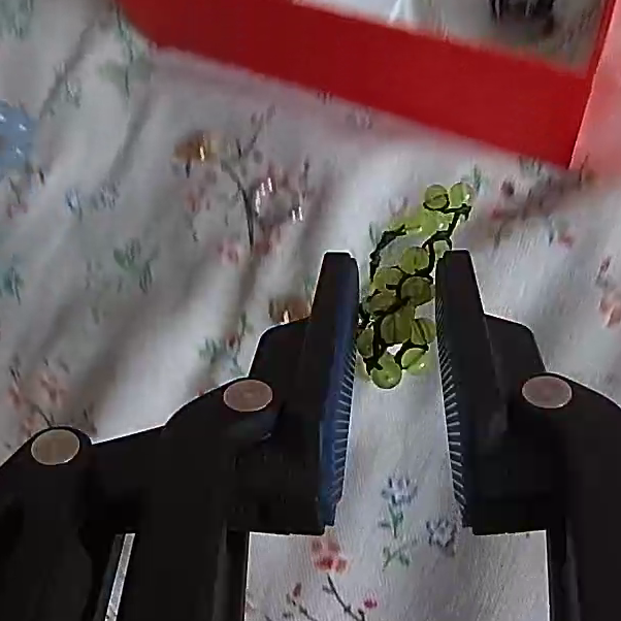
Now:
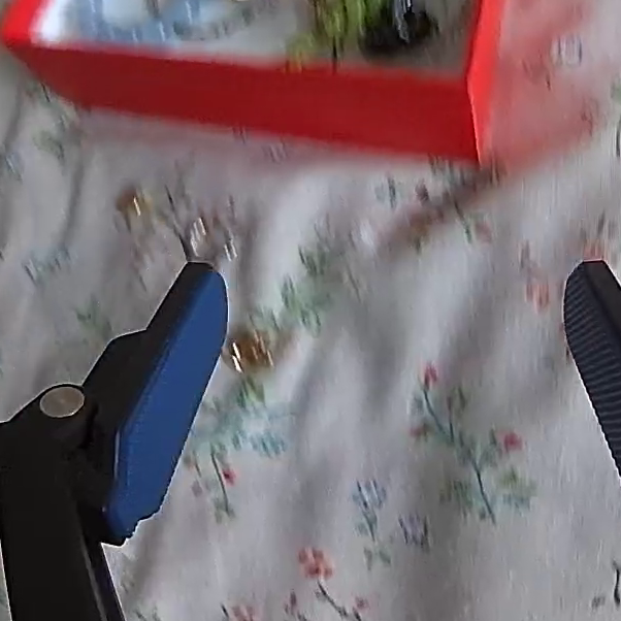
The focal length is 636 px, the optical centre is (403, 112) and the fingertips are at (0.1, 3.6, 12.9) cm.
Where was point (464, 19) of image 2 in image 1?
[592, 14]
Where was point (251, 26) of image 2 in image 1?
out of view
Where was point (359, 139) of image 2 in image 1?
[449, 123]
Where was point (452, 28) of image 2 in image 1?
[576, 21]
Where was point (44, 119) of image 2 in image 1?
[113, 48]
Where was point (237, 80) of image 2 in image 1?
[341, 38]
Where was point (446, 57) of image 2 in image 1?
[568, 48]
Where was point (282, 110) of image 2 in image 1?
[378, 78]
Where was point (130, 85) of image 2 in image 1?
[220, 24]
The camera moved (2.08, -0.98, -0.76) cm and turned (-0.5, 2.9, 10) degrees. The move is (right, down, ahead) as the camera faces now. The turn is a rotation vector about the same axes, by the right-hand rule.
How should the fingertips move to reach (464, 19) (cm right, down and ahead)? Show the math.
Same point in image 1: (592, 14)
Lens distortion: small
Corrected for the turn = (592, 14) rotated by (0.5, -2.9, -10) degrees = (538, -19)
Parallax in x = 538 − 464 = 74 px
Pixels from centre = 538 − 403 = 135 px
Depth = (focal length × move right − pixels from centre × move ahead) ÷ parallax = (636 × 2.08 − 135 × (-0.76)) ÷ 74 = (1322.88 − (-102.6)) ÷ 74 = 1425.48 ÷ 74 = 19.3 cm
Right of the camera = (x − centre x) × depth ÷ focal length = (464 − 403) × 19.3 ÷ 636 = 1.9 cm
Down from the camera = (y − centre y) × depth ÷ focal length = (19 − 112) × 19.3 ÷ 636 = -2.8 cm
Offset = (right, down, depth) − fingertips = (1.9, -2.8, 19.3) − (0.1, 3.6, 12.9) = (1.8, -6.4, 6.4) cm
Between the fingers? no
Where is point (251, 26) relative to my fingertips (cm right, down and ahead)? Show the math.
Same point in image 1: out of view, so can't triangulate
Estimated depth ≈ 21.2 cm
Right of the camera ≈ -5.2 cm
Down from the camera ≈ -3.0 cm
Offset = (right, down, depth) − fingertips = (-5.2, -3.0, 21.2) − (0.1, 3.6, 12.9) = (-5.3, -6.6, 8.3) cm
Between the fingers? no
